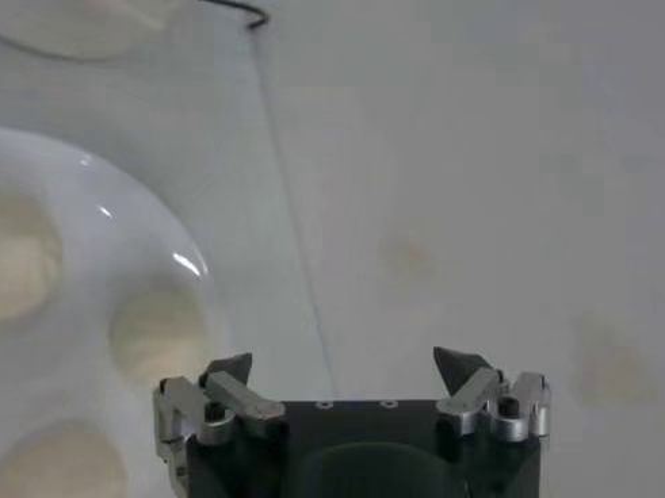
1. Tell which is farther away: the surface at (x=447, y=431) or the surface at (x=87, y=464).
the surface at (x=87, y=464)
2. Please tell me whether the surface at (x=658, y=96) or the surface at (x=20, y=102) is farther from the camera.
the surface at (x=658, y=96)
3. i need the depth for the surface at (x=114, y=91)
40.1 centimetres
